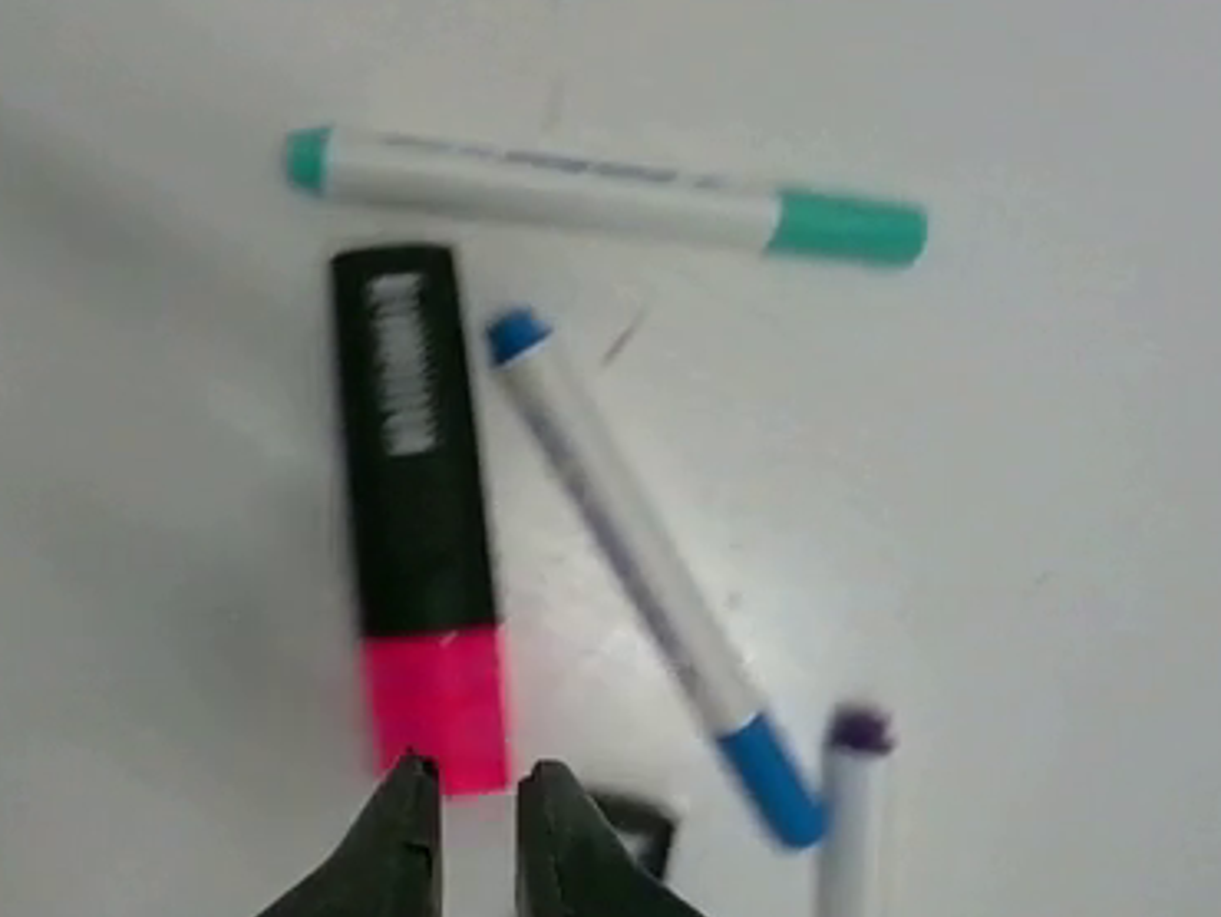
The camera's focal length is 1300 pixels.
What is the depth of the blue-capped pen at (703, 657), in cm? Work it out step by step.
Actual span: about 12.4 cm
Opposite edges: (500, 314), (814, 845)
Span in the image = sqrt((814 - 500)^2 + (845 - 314)^2) = 617 px
Depth = focal length * actual span / span in the image = 1300 * 12.4 / 617 = 26.1 cm
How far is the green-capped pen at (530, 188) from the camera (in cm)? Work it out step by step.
Actual span: about 12.3 cm
Opposite edges: (286, 160), (925, 235)
Span in the image = sqrt((925 - 286)^2 + (235 - 160)^2) = 643 px
Depth = focal length * actual span / span in the image = 1300 * 12.3 / 643 = 24.9 cm
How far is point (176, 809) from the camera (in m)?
0.258
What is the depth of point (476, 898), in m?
0.267
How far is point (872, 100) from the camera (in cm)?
25.3
